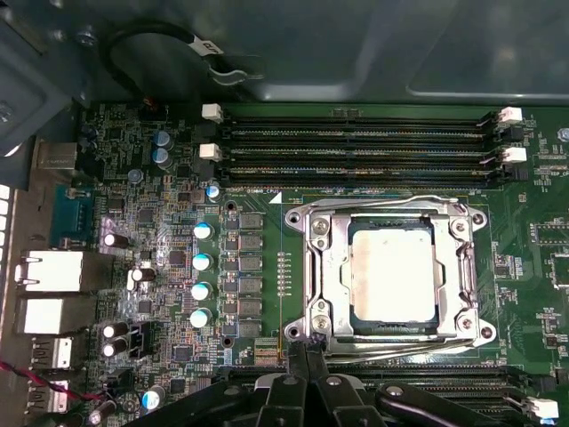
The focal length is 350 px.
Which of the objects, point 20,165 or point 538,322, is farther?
point 538,322

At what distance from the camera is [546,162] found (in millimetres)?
187

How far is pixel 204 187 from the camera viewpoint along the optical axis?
0.182 m

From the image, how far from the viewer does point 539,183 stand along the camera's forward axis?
18.5 cm

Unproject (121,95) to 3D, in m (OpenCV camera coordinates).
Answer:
(-0.084, -0.064, 0.182)

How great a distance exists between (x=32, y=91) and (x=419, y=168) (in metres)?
0.171

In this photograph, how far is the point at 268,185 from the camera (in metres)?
0.180

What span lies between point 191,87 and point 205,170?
4.7 cm

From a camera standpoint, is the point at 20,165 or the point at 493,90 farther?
the point at 493,90

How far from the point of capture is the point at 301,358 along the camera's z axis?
14.2 cm

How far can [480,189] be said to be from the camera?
0.183 m

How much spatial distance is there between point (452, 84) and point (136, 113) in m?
0.164

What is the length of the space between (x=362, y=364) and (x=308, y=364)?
45mm

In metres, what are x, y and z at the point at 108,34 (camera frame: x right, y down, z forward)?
(-0.066, -0.070, 0.133)

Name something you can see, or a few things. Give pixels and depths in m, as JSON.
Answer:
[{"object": "cpu", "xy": [391, 271], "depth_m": 0.169}]

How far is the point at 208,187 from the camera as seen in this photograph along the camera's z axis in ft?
0.592

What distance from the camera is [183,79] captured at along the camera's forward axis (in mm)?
170
